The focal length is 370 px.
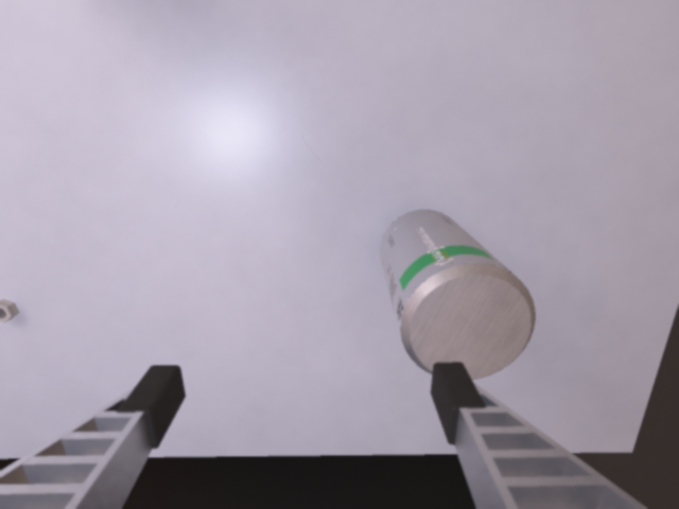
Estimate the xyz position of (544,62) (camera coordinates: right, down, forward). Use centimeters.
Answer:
(13.8, -12.9, 24.7)

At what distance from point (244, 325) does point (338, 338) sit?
8.3 centimetres

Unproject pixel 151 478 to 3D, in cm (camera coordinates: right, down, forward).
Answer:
(-29.7, 35.4, 58.1)

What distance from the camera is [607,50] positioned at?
0.802 ft

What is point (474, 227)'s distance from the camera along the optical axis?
0.939 ft

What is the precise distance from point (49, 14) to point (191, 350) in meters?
0.264

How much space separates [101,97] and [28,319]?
205 mm

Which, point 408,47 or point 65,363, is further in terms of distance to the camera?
point 65,363

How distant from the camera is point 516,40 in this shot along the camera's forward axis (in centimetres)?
24.3

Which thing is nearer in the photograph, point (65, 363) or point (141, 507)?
point (65, 363)

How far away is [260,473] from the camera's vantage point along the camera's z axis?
0.585 meters

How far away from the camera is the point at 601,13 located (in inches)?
9.35

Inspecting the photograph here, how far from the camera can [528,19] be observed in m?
0.239

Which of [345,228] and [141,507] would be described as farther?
[141,507]

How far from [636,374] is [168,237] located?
0.421 metres

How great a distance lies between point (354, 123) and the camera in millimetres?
262

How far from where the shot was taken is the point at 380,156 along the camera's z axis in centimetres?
26.9
